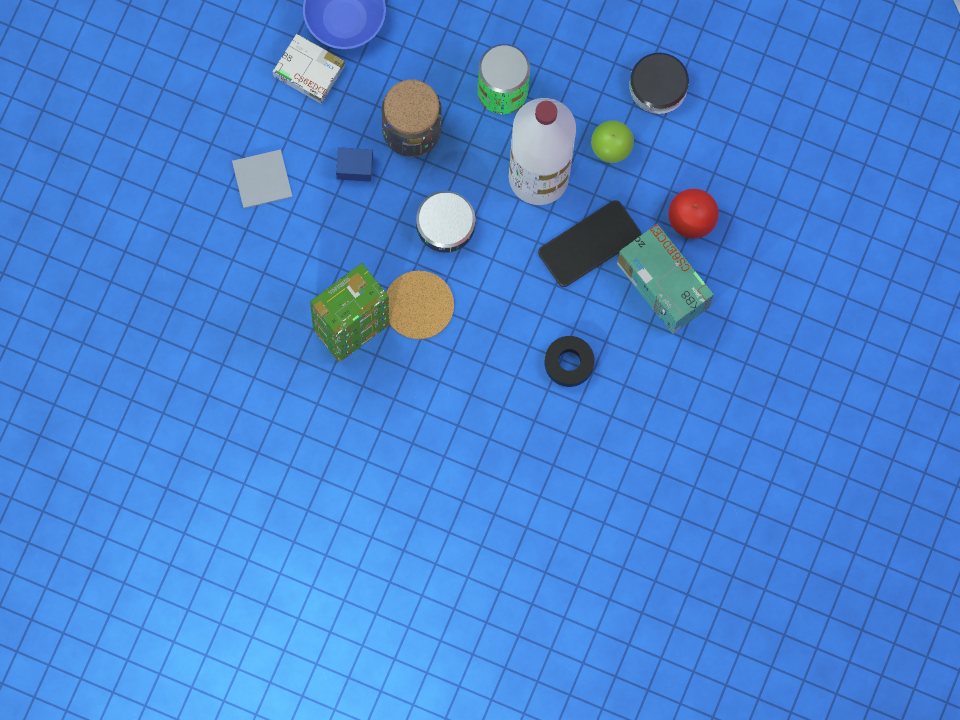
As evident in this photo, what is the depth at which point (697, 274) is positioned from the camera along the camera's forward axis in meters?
5.24

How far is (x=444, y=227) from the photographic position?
5.29 meters

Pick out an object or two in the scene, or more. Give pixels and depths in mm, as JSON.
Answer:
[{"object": "jar", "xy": [411, 118], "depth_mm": 5243}, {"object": "phone", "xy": [589, 243], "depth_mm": 5316}]

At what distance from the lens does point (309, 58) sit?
535.7 centimetres

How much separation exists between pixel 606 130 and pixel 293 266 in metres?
0.49

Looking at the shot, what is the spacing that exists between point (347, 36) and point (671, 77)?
0.48 m

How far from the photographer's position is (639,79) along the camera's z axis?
534.8 centimetres

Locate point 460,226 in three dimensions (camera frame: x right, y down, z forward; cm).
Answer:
(-2.8, -19.1, 529.1)

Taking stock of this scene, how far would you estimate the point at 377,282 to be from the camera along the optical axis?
5.13 metres

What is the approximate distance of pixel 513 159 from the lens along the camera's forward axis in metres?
5.21

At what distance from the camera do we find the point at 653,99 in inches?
210.30

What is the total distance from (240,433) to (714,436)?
26.58 inches

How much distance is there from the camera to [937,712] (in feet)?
16.97

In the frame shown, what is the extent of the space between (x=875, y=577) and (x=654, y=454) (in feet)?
1.17

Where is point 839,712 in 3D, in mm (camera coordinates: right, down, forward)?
(504, 494, 5170)
